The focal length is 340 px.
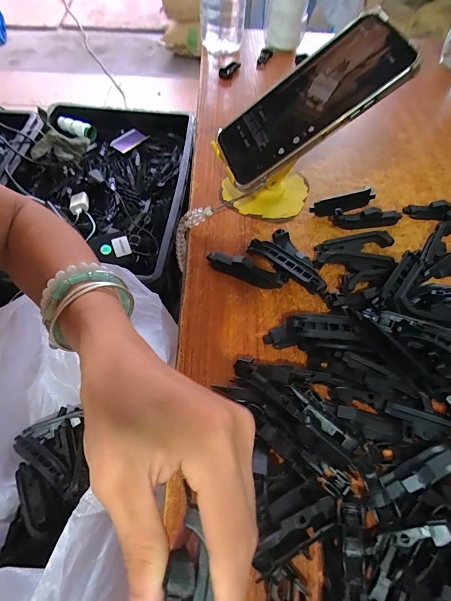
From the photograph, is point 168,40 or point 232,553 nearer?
point 232,553

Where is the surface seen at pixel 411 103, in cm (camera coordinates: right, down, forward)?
(28.1, -29.7, 51.2)

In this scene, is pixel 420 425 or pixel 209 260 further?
pixel 209 260

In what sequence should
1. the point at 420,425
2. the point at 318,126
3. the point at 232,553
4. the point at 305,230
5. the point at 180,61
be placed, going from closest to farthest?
the point at 232,553, the point at 420,425, the point at 318,126, the point at 305,230, the point at 180,61

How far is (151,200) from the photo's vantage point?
83.3 centimetres

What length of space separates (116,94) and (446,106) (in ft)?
4.995

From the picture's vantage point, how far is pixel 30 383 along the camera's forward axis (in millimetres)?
376

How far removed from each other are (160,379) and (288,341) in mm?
141

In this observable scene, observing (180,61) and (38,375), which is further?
(180,61)

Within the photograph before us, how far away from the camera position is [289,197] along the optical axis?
0.369 meters

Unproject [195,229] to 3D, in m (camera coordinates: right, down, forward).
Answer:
(-0.030, -0.071, 0.339)

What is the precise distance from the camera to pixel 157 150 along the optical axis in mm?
947

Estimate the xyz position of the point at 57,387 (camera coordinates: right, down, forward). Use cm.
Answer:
(-19.4, 10.0, 39.3)

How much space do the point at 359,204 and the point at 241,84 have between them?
290mm

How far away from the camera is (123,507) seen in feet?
0.427

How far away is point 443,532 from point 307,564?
0.077m

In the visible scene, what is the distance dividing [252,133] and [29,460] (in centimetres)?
38.3

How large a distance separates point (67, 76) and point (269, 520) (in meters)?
2.055

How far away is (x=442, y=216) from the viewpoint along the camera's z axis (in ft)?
1.169

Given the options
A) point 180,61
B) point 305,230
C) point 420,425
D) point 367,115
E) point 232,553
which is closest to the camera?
point 232,553

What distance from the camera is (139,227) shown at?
0.806 meters

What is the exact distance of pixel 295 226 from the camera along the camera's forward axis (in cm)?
35.2

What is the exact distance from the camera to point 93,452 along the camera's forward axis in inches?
5.43
